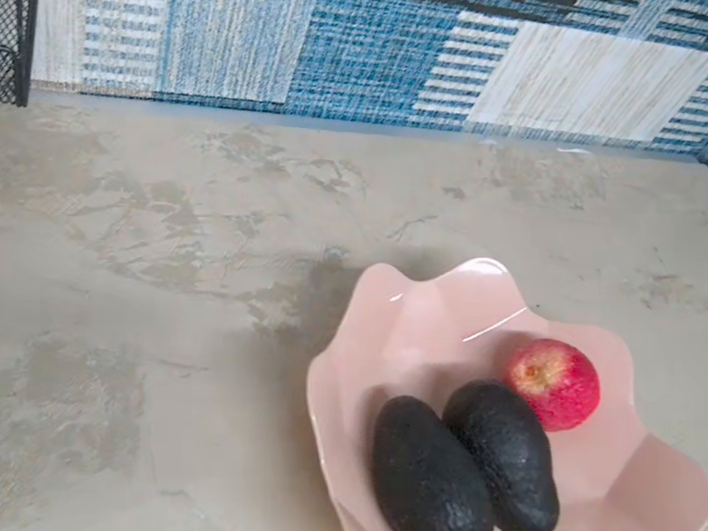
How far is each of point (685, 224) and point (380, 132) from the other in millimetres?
336

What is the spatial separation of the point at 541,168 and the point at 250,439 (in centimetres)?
42.9

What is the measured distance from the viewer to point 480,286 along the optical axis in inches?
17.80

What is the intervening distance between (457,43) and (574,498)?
0.389m

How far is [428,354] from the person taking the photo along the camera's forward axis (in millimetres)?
447

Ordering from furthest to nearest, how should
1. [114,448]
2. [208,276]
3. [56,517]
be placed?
[208,276], [114,448], [56,517]

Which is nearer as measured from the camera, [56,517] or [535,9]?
[56,517]

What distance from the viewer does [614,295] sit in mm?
594

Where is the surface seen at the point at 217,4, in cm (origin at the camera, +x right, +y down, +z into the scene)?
(-11.9, -20.8, 50.9)

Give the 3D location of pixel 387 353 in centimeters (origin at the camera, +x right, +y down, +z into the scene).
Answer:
(1.9, 5.7, 42.5)

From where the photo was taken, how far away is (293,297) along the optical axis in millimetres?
458

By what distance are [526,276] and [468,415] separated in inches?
8.29

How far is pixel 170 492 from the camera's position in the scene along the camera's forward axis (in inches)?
13.24

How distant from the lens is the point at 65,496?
12.30 inches

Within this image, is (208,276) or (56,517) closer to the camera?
(56,517)

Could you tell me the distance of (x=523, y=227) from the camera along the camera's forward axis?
1.965 feet

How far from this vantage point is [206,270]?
1.447ft

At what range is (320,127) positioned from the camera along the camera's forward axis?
1.933ft

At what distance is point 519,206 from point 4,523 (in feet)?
1.637

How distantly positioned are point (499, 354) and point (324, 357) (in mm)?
157

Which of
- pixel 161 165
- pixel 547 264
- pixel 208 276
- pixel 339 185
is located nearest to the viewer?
pixel 208 276

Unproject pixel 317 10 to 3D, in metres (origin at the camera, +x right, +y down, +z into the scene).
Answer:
(-0.037, -0.209, 0.540)

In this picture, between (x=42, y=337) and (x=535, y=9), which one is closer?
(x=42, y=337)
